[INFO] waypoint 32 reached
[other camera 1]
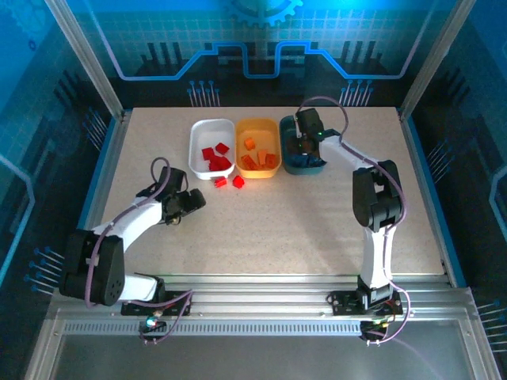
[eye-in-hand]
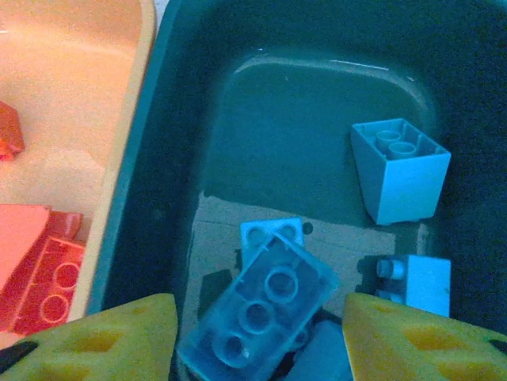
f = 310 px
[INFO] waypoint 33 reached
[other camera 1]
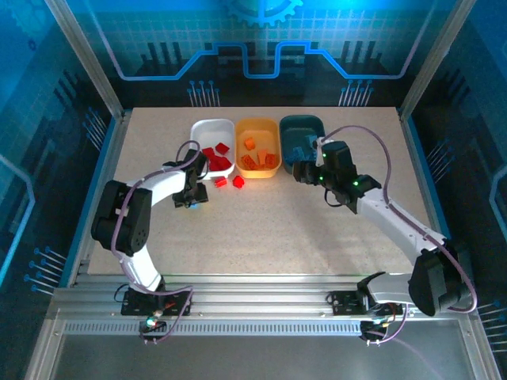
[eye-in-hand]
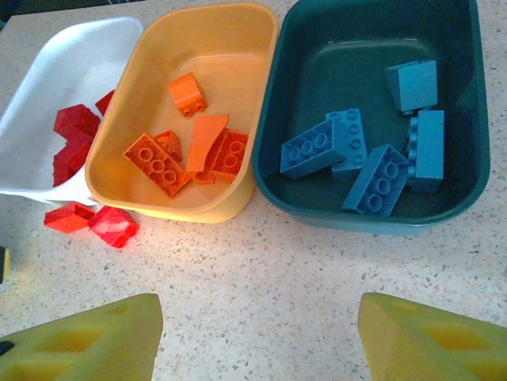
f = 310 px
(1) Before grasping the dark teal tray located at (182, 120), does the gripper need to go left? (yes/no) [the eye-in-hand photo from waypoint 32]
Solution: yes
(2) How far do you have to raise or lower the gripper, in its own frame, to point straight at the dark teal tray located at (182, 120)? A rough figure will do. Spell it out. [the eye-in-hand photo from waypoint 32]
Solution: four centimetres up
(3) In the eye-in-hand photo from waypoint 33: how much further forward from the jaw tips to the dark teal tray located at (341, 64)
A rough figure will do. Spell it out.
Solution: thirty centimetres
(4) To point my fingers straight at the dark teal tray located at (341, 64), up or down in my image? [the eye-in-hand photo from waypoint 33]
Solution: up
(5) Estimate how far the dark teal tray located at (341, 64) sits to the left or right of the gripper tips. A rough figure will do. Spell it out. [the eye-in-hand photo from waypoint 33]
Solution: nine centimetres to the right
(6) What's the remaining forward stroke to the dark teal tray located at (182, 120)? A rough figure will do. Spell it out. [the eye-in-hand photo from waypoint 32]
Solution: nine centimetres
